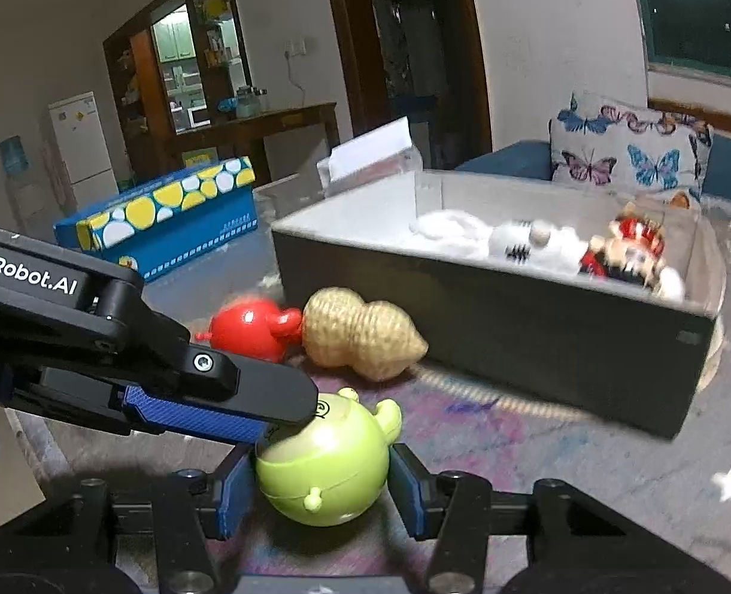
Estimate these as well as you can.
Question: Is pixel (154, 167) at a shallower depth than pixel (526, 97)? Return a boolean.
Answer: false

Question: Looking at this photo, what's the depth of pixel (415, 205)?
Answer: 45 cm

Question: Checking: how far is pixel (624, 166) from my camera right now?
Answer: 138 cm

Question: Could you estimate how far pixel (478, 90) is from the camera?
Answer: 203 cm

Question: Pixel (334, 135) closer than 400 cm to the lens? Return a boolean.
Answer: true

